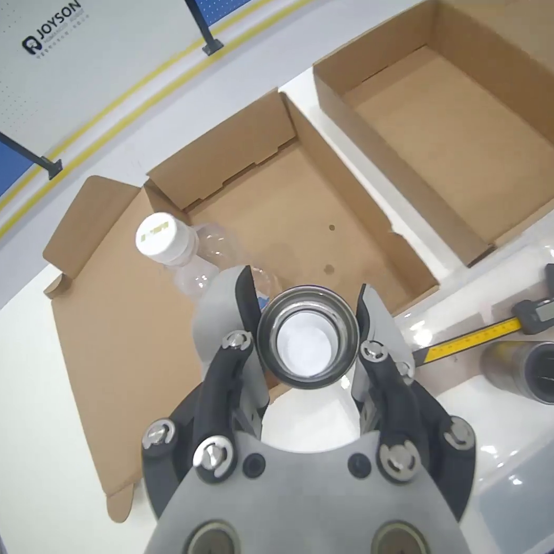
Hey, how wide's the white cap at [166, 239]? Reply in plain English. 3.4 centimeters
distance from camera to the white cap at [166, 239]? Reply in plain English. Roughly 14.9 centimeters from the viewpoint.
